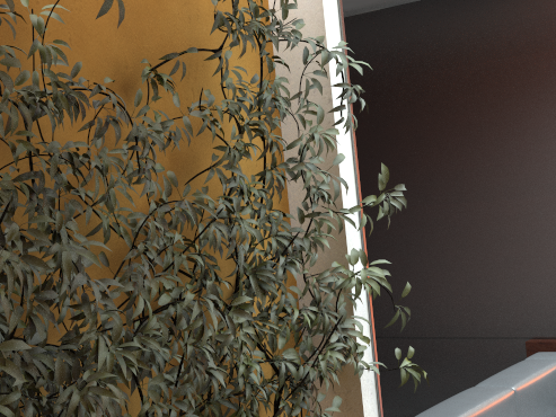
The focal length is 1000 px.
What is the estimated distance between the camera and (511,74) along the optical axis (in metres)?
6.88

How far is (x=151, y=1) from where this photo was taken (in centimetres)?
348

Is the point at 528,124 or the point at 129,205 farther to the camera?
the point at 528,124

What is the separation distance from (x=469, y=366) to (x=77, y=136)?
4720 mm

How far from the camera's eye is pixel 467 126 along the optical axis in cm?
707

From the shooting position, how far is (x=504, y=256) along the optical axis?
22.9 ft

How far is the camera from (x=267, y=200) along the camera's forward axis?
11.9ft

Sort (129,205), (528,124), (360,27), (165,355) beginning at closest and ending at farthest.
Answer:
(165,355), (129,205), (528,124), (360,27)

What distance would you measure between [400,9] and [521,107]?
3.72 ft

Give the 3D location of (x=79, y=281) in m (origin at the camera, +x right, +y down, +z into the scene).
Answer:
(-0.48, 0.18, 2.40)

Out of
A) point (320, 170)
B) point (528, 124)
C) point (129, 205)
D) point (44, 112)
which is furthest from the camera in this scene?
point (528, 124)

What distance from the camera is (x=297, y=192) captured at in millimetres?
4089

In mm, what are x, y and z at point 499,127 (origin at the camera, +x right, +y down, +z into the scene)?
(1480, -542, 6953)

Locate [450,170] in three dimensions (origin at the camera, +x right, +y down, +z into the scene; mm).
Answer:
(1196, -262, 7162)

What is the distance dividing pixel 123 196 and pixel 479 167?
422 cm

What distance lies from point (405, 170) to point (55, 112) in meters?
4.88

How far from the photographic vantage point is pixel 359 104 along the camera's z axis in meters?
7.52

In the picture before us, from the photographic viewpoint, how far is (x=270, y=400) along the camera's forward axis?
390cm

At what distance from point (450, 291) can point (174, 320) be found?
4.29 metres

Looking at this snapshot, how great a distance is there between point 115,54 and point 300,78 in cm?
97

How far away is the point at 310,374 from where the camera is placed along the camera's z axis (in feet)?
11.3

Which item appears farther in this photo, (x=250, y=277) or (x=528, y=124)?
(x=528, y=124)

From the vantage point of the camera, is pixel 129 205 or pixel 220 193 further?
pixel 220 193
